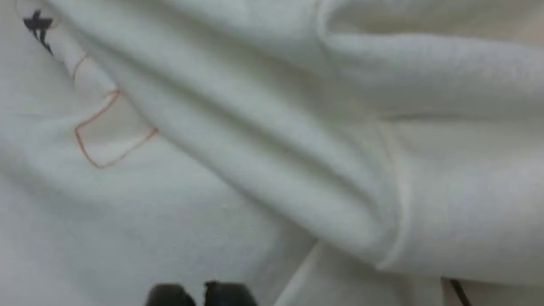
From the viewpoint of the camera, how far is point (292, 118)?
6.67 inches

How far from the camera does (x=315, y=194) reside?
0.566 ft

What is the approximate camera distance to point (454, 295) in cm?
29.5

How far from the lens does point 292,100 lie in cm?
17.0
